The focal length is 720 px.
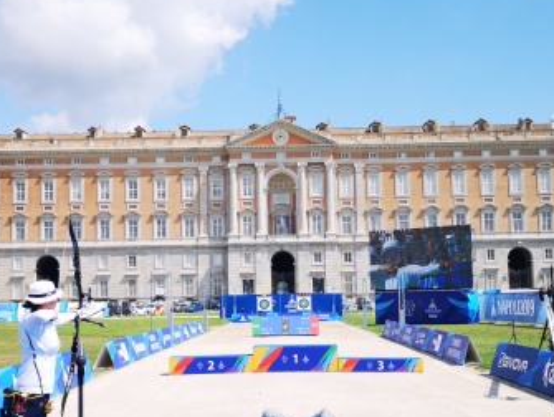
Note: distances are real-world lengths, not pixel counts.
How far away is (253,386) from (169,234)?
56.1 m

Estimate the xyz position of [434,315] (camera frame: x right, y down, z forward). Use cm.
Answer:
(925, 630, 4226)

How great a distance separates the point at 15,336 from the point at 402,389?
2476cm

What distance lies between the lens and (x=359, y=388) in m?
16.4

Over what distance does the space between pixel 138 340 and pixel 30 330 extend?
1851cm

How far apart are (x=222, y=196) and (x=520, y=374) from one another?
2247 inches

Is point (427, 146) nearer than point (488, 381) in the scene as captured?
No

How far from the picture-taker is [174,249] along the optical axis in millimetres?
71286

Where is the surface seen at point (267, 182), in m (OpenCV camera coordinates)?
(-0.99, -2.51, 71.56)

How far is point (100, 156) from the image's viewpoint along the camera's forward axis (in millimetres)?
72011

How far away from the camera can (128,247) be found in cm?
7106

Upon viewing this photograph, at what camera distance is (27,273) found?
232 ft

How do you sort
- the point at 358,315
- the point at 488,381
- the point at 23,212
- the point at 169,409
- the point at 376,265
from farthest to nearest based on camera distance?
the point at 23,212, the point at 358,315, the point at 376,265, the point at 488,381, the point at 169,409

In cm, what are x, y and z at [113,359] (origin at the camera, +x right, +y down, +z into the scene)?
(-497, 459, 2159)

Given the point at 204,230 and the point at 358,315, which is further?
the point at 204,230

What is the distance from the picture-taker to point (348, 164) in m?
72.0

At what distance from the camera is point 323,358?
19734mm

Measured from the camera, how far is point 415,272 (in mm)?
41772

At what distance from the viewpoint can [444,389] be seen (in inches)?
630

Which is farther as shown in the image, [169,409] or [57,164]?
[57,164]

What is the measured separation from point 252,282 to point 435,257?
102 feet

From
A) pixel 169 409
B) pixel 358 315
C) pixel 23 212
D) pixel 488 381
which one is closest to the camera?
pixel 169 409

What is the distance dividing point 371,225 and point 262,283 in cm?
1226
